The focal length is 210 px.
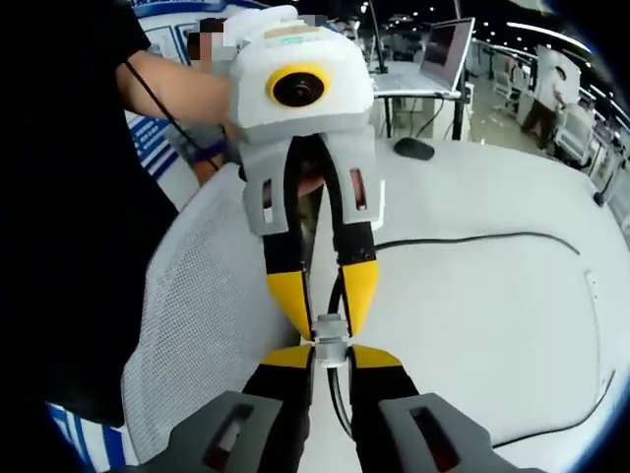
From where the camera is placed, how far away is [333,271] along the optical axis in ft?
0.96

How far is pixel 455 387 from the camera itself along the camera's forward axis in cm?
16.2

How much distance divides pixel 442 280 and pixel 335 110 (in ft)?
0.82

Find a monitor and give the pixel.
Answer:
(450, 45)

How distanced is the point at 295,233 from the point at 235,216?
18.3cm

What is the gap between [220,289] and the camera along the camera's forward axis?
0.23 m

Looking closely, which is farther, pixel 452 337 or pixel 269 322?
pixel 269 322

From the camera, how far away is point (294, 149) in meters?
0.12

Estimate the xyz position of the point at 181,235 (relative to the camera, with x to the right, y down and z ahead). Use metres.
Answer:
(-0.164, -0.011, 0.202)

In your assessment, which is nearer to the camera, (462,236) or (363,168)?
(363,168)

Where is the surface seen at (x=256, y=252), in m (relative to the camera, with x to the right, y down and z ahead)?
(-0.094, 0.012, 0.285)

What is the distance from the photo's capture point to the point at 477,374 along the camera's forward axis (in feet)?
0.53

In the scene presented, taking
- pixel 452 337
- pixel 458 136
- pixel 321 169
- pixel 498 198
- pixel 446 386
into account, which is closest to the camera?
pixel 321 169

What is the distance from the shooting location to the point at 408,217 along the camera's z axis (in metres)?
0.32

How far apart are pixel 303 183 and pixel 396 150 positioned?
39.4cm

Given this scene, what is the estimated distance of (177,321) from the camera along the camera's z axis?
0.17 metres

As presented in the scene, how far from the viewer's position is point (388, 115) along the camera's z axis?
129.2 cm

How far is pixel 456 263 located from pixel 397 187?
0.18m
